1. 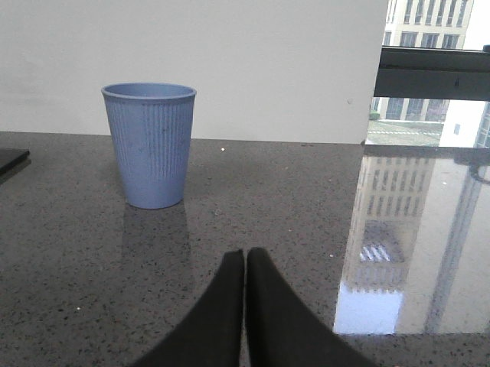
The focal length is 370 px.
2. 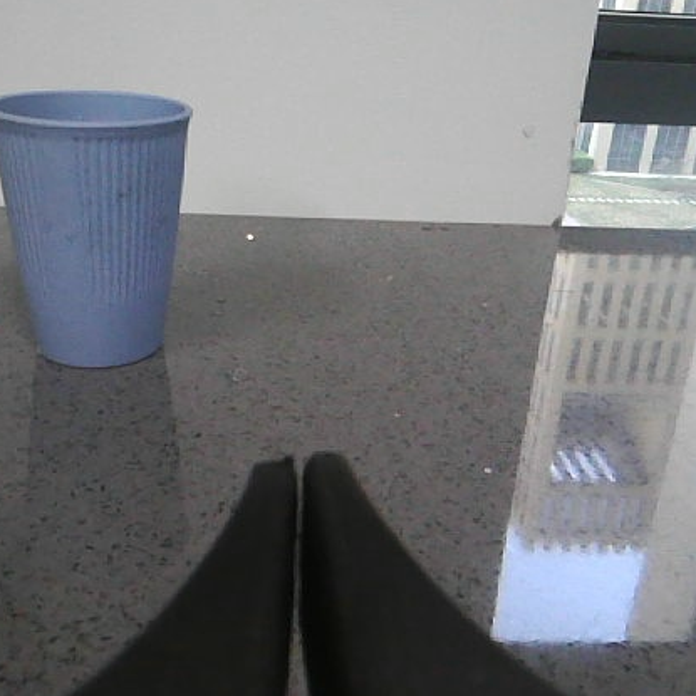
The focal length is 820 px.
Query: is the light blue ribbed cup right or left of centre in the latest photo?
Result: Left
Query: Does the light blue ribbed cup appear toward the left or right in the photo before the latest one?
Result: Left
